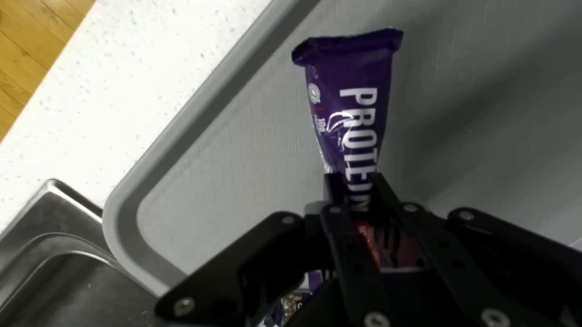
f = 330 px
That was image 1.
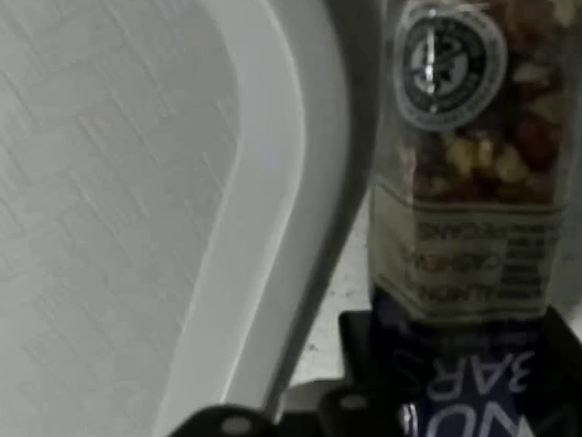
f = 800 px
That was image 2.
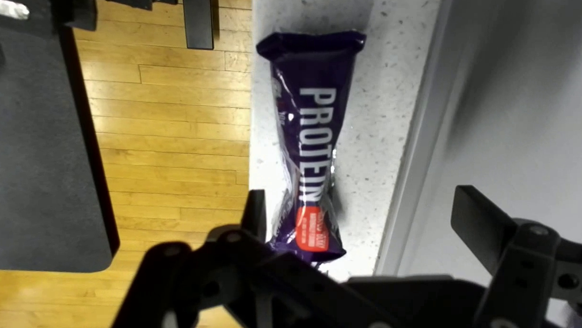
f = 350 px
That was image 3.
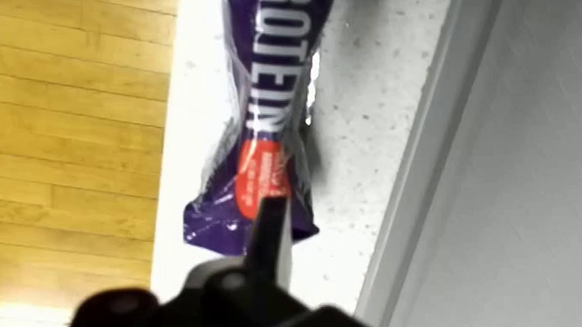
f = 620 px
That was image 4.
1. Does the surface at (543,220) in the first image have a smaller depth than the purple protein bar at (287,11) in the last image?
No.
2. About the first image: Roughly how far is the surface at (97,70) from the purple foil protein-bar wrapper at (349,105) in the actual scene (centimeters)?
Around 19.0cm.
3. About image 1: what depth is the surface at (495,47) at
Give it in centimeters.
Around 21.0cm.
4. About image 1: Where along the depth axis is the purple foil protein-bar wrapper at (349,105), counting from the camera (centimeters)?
Around 13.9cm.
